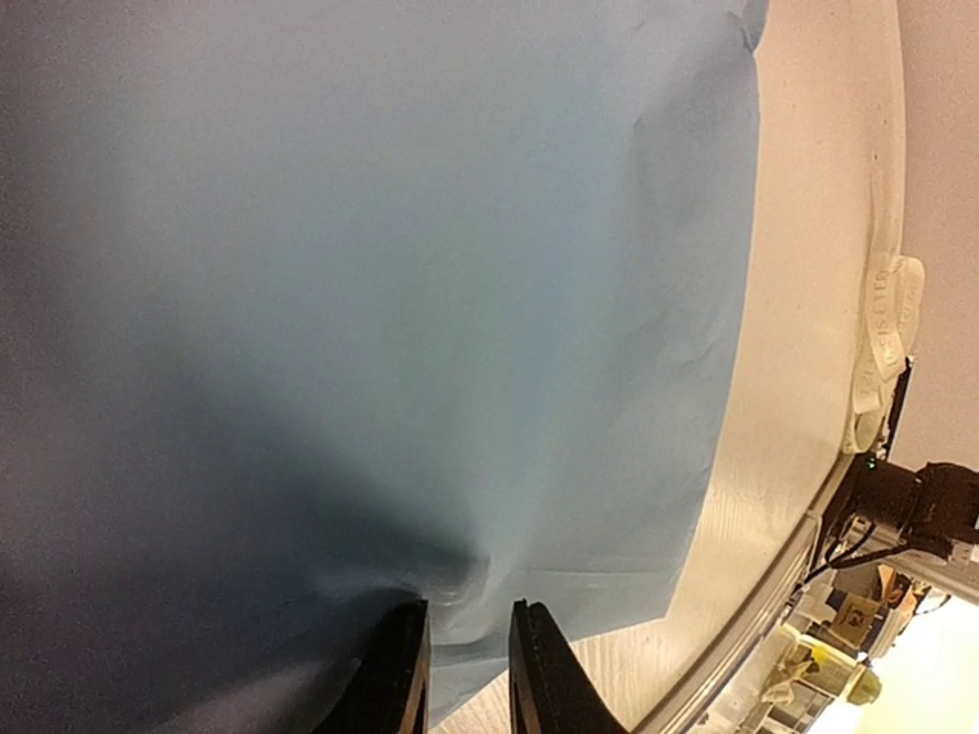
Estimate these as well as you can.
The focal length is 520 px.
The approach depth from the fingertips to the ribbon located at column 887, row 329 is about 8 in.
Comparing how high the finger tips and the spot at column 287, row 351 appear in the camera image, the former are lower.
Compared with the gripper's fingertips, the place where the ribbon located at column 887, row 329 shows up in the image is higher.
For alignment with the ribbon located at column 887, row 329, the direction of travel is right.
